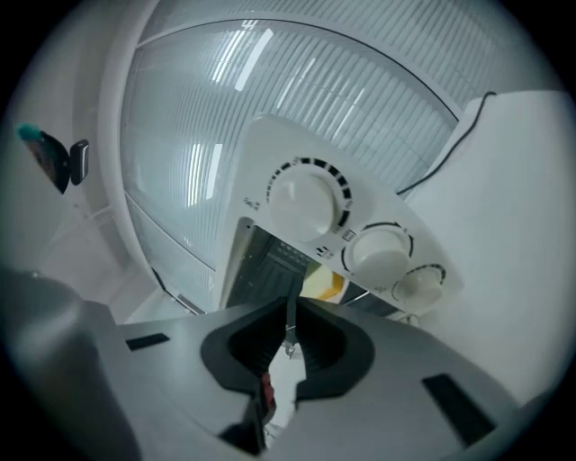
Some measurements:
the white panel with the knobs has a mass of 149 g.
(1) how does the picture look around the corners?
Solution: dark and vignetted, like a fisheye lens
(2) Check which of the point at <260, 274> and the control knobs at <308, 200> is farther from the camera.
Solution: point at <260, 274>
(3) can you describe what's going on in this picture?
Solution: a gripper with black fingertips is in front of a white panel with three round knobs on it. behind the panel is a glossy surface reflecting striped ceiling lights, with white surfaces on either side. a black cable runs along the right.
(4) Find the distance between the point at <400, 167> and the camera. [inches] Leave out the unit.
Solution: 11.0
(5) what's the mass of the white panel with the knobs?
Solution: the white panel has a mass of 149 g.
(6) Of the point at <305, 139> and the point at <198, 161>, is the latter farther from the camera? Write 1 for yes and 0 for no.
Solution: 1
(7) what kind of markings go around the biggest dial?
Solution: there's a ring of dark dashes that get thicker along the way around it.
